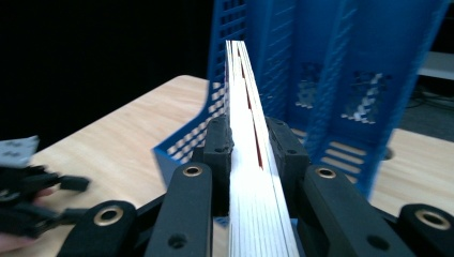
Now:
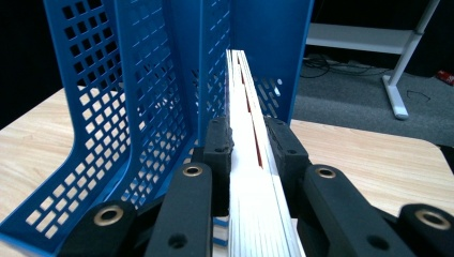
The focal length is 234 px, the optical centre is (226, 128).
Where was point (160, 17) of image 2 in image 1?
[290, 14]
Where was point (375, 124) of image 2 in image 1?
out of view
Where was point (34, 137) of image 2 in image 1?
[158, 107]
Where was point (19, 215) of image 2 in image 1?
[167, 144]
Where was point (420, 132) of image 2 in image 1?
out of view
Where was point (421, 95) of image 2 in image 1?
out of view
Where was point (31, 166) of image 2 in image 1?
[156, 126]
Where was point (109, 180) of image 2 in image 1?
hidden
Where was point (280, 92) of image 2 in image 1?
[386, 88]
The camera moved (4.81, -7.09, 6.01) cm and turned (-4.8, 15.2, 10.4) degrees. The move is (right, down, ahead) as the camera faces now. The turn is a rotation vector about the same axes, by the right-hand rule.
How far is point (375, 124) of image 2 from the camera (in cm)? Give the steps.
Match in image 1: out of view, so can't triangulate
Depth ≈ 131.3 cm
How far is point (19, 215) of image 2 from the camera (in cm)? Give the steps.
Match in image 1: (167, 144)
Lens distortion: small
Corrected for the turn = (167, 144) rotated by (4.8, -15.2, -10.4) degrees = (98, 143)
Disparity in x = 98 - 19 = 79 px
Pixels from centre = 98 - 226 = -128 px
Depth = (focal length * move right - pixels from centre * move ahead) / disparity = (234 * 4.81 - (-128) * 6.01) / 79 = (1125.54 - (-769.28)) / 79 = 1894.82 / 79 = 24.0 cm
